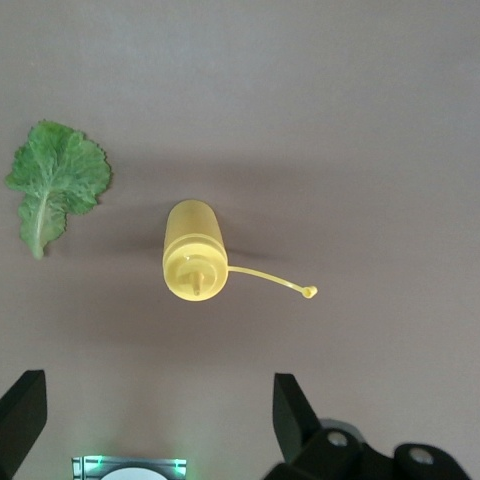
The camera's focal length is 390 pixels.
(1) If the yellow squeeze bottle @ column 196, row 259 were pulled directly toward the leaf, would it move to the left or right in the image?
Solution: left
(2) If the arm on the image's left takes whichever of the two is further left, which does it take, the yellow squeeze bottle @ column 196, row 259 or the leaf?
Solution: the leaf
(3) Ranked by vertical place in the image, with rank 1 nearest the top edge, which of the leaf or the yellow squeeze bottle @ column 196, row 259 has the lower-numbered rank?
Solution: the leaf
